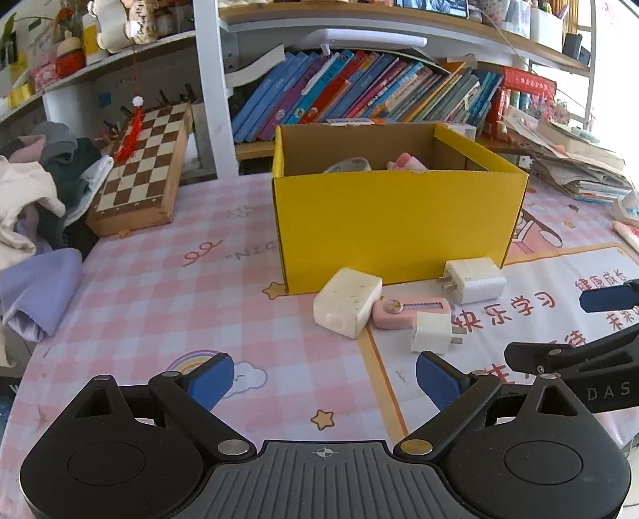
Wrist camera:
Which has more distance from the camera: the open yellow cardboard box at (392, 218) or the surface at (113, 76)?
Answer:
The surface at (113, 76)
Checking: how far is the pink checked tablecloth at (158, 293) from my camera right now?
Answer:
11.9in
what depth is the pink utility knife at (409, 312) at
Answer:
9.7in
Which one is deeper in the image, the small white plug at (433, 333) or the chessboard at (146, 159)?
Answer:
The chessboard
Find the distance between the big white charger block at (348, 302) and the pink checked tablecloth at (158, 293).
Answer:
8.1in
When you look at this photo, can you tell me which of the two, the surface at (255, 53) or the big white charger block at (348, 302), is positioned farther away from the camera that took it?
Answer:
The surface at (255, 53)
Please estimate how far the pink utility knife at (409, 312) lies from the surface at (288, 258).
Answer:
4.4in
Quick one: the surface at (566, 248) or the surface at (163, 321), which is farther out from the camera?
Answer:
The surface at (566, 248)
